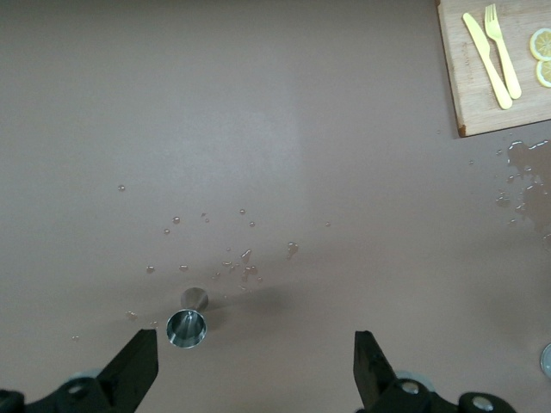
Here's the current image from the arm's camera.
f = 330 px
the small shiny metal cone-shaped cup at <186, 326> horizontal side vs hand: Left.
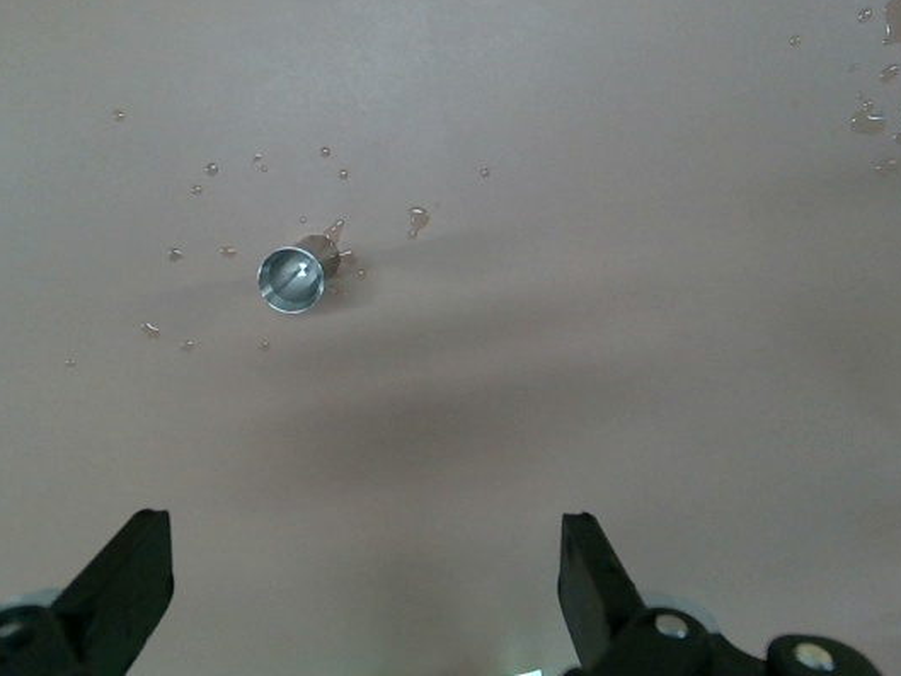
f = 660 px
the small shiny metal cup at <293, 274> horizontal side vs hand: Left.
